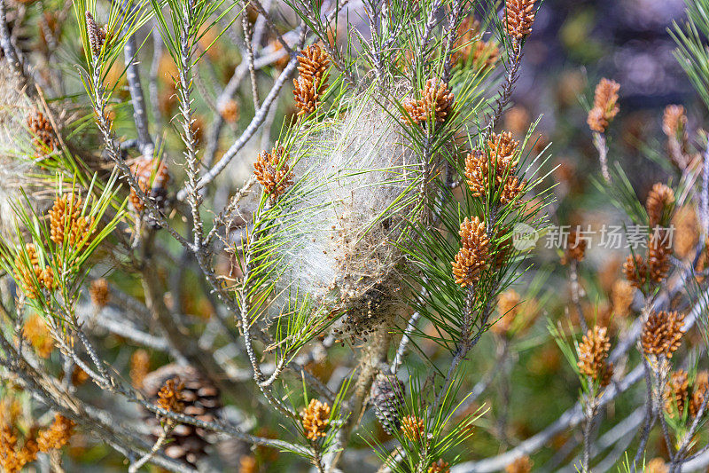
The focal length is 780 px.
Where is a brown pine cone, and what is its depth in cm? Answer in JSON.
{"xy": [192, 405], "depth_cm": 67.4}
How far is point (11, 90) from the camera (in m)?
0.573
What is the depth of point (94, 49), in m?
0.468
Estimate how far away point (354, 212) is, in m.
0.473
